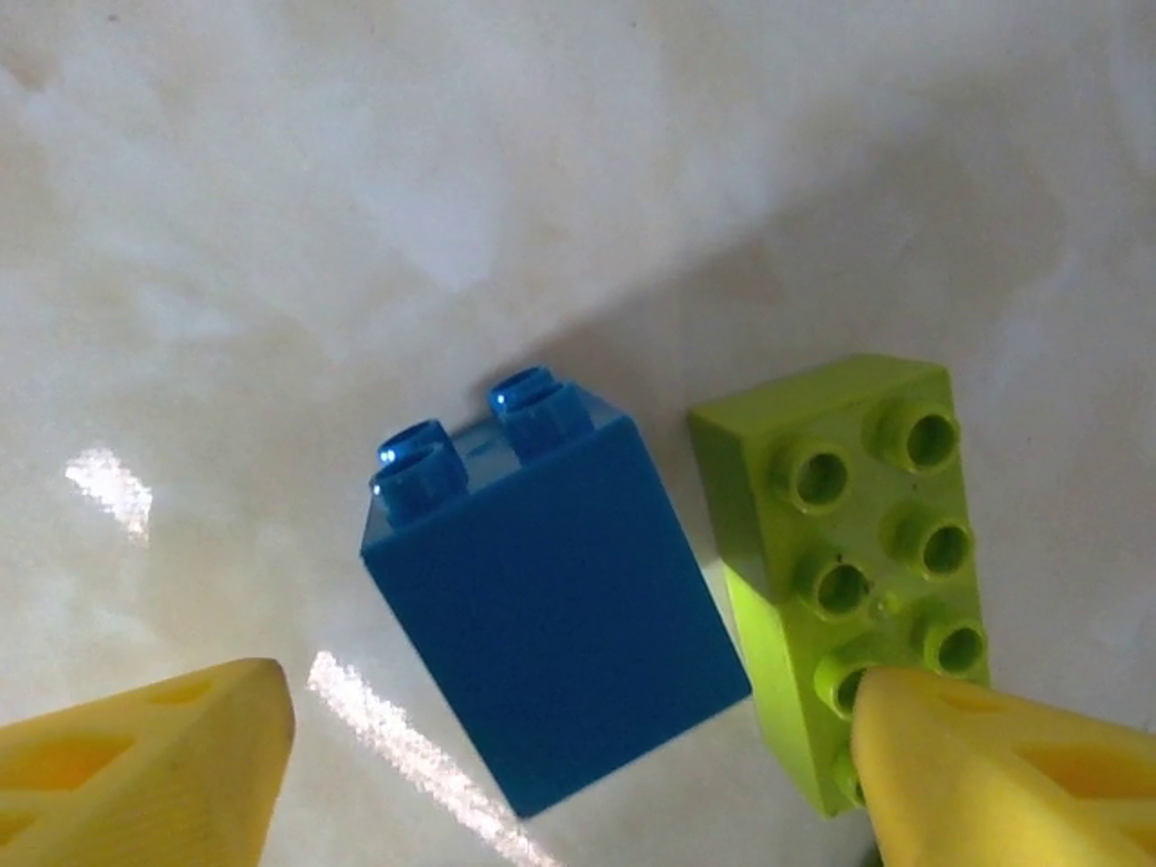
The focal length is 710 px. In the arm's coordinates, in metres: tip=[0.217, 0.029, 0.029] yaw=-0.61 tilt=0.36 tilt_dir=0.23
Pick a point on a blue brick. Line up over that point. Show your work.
Blue brick: pixel (542, 624)
Where the gripper would land: (572, 698)
Offset right in the picture ≈ -0.005 m
Offset up in the picture ≈ 0.015 m
Picture right, in the arm's axes = (cos(yaw), sin(yaw)) = (cos(-0.61), sin(-0.61)) = (0.820, -0.573)
Picture up, in the arm's axes = (-sin(yaw), cos(yaw)) = (0.573, 0.820)
Move = offset right · picture right + offset up · picture up = -0.005 · (0.820, -0.573) + 0.015 · (0.573, 0.820) = (0.004, 0.015) m
Goal = tip + move = (0.217, 0.029) + (0.004, 0.015) = (0.221, 0.044) m
Distance to move = √(0.004² + 0.015²) = 0.016 m
Lined up before moving (within 0.02 m)? 0.016 < 0.02, so yes
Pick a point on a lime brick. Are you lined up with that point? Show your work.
Lime brick: pixel (849, 560)
Where the gripper would land: (572, 698)
Offset right in the picture ≈ 0.038 m
Offset up in the picture ≈ 0.017 m
Picture right, in the arm's axes = (cos(yaw), sin(yaw)) = (cos(-0.61), sin(-0.61)) = (0.820, -0.573)
Picture up, in the arm's axes = (-sin(yaw), cos(yaw)) = (0.573, 0.820)
Move = offset right · picture right + offset up · picture up = 0.038 · (0.820, -0.573) + 0.017 · (0.573, 0.820) = (0.041, -0.008) m
Goal = tip + move = (0.217, 0.029) + (0.041, -0.008) = (0.258, 0.021) m
Distance to move = √(0.041² + (-0.008)²) = 0.042 m
Lined up (within 0.02 m)? 0.042 ≥ 0.02, so no
